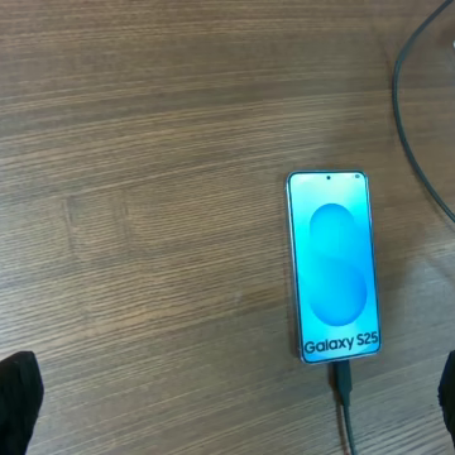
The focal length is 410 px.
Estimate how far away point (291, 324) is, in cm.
31.3
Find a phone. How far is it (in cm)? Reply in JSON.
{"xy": [327, 195], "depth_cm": 32.4}
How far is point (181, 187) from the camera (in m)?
0.298
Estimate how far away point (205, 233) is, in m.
0.300
